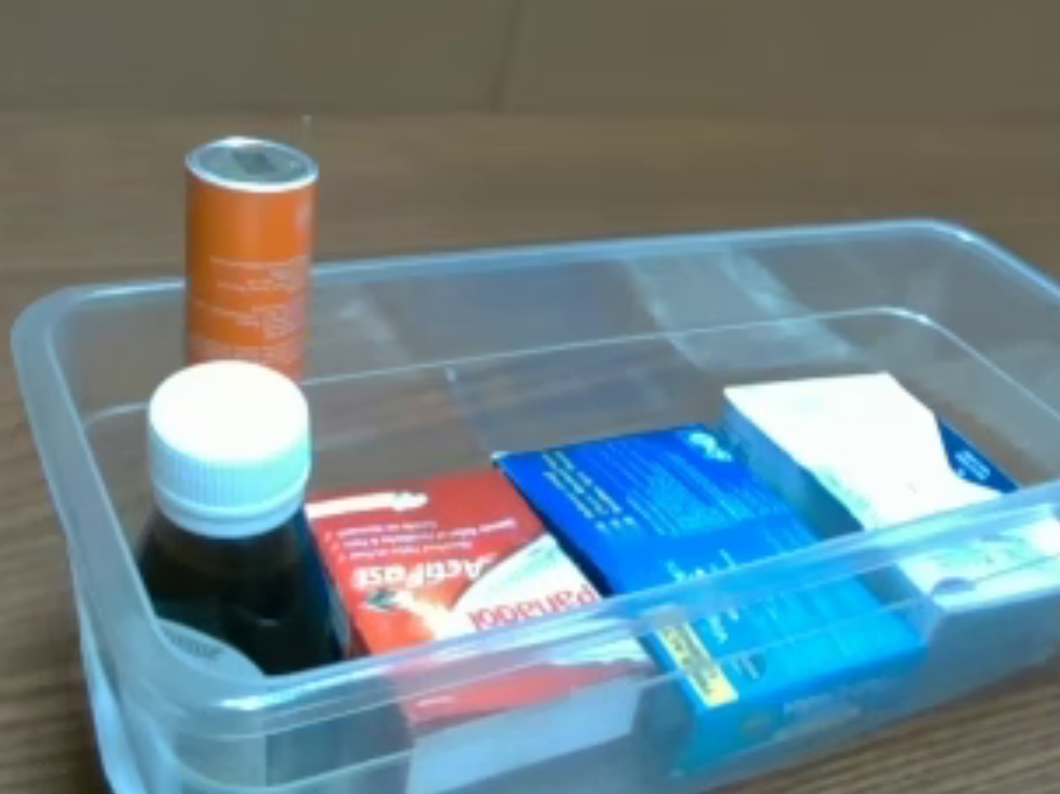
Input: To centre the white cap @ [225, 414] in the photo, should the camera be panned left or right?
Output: left
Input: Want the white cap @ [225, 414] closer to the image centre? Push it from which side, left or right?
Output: left
